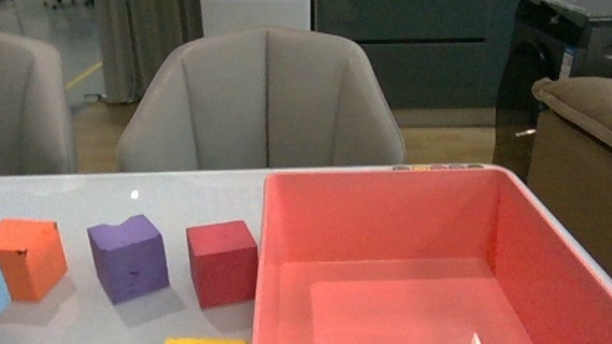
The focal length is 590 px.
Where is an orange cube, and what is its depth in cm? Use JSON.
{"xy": [27, 258], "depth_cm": 55.9}
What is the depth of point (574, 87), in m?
1.555
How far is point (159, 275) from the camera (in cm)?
59.3
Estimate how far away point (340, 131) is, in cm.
102.2
